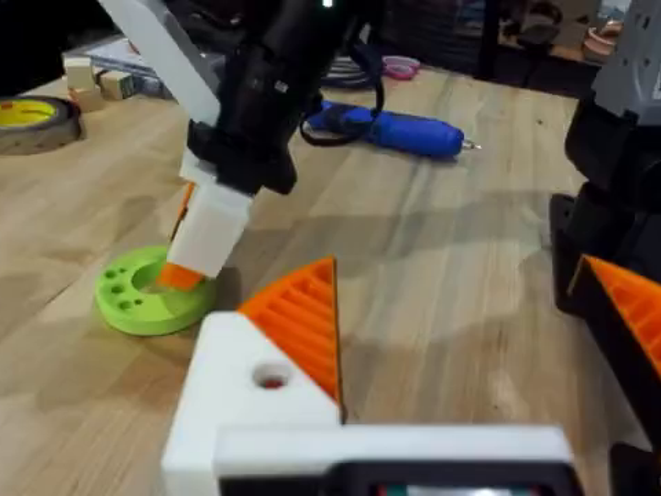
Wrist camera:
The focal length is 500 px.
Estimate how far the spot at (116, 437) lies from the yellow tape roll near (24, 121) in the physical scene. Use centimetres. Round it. 45
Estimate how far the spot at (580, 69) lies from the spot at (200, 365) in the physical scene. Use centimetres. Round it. 179
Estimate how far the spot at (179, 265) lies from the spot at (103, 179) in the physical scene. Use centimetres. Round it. 25
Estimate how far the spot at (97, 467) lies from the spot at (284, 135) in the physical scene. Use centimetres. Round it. 22
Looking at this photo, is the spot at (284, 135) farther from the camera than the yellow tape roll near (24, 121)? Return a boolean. False
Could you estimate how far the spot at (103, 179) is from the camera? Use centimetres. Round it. 53
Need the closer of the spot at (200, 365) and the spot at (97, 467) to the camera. spot at (200, 365)
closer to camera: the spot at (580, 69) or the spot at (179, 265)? spot at (179, 265)
